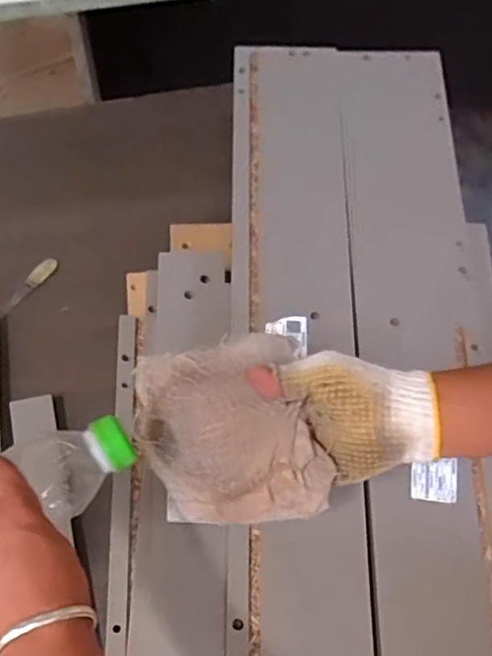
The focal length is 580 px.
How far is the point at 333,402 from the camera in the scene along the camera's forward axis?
16.60 inches

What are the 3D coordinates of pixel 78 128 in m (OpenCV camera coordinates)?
(-0.237, -0.260, 0.859)

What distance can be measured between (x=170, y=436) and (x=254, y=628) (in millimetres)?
175

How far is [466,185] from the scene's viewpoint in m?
1.619

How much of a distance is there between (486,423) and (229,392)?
0.594ft

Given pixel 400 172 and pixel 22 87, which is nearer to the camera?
pixel 400 172

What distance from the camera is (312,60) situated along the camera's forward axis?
29.90 inches

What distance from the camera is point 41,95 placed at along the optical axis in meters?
1.698

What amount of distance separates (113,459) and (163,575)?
0.168m

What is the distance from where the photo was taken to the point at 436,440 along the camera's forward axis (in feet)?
1.360

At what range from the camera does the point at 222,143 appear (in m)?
0.844

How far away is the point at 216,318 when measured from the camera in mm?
608

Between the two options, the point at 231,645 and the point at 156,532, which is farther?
the point at 156,532

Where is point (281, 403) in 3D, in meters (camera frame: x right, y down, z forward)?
(0.025, 0.061, 0.432)

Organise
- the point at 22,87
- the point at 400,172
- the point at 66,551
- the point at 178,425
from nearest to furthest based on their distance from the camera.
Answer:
the point at 66,551 < the point at 178,425 < the point at 400,172 < the point at 22,87

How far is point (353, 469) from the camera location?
1.395 feet

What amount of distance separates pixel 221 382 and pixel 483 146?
1422mm

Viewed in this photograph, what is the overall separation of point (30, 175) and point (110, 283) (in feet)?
0.658

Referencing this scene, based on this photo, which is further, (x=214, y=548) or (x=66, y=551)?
(x=214, y=548)

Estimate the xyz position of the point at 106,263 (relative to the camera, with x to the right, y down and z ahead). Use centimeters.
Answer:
(-18.1, -7.2, 75.7)

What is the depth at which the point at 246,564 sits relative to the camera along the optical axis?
18.39 inches

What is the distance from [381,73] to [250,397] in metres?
0.480

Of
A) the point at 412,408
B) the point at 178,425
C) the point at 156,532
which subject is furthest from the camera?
the point at 156,532
